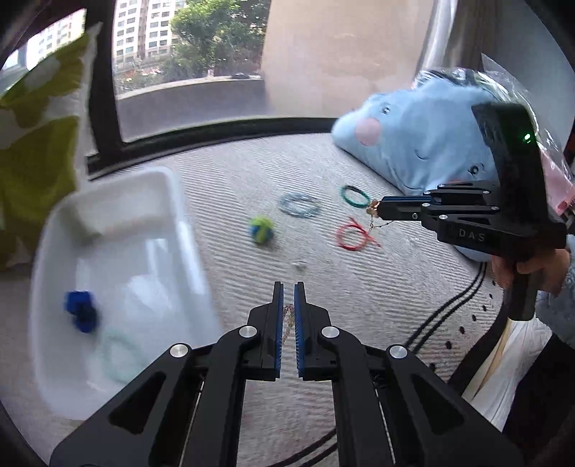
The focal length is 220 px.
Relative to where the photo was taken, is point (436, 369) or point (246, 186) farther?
point (246, 186)

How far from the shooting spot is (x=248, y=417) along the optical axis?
0.151 m

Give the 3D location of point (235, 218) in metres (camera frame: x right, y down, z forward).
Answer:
(-0.076, -0.023, 0.320)

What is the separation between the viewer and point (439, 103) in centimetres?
30.2

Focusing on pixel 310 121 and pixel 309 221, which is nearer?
pixel 309 221

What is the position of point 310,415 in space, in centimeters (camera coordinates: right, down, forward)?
(2.3, 17.5, 16.0)

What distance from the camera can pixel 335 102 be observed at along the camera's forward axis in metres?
0.629

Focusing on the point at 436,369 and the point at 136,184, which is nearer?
the point at 436,369

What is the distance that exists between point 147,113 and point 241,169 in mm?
278

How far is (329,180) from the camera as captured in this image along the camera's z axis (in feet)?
1.397

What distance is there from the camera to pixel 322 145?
53.9cm

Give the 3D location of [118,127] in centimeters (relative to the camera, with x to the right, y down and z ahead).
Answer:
(-37.5, -23.6, 34.1)

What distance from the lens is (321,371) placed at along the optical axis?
0.062 metres

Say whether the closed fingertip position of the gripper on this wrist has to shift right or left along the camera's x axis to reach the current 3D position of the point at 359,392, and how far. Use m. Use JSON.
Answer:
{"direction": "right", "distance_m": 0.019}

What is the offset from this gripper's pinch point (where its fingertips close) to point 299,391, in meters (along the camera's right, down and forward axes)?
(0.013, 0.119, 0.047)

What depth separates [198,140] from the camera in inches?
18.12

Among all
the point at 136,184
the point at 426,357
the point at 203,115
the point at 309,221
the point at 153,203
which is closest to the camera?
the point at 426,357

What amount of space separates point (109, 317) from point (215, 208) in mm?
220

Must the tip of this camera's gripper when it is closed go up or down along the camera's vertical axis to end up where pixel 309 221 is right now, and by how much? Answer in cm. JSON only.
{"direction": "up", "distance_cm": 5.4}

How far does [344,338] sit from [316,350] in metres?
0.011

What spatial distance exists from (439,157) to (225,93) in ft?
1.641

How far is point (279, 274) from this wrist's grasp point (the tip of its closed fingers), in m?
0.138

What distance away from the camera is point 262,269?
26.8 cm

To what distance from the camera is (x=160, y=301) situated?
0.697 ft

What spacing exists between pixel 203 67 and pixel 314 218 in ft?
1.409

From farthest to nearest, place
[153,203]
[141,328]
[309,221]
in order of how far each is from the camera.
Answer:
[309,221] → [153,203] → [141,328]

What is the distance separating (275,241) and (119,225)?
0.236m
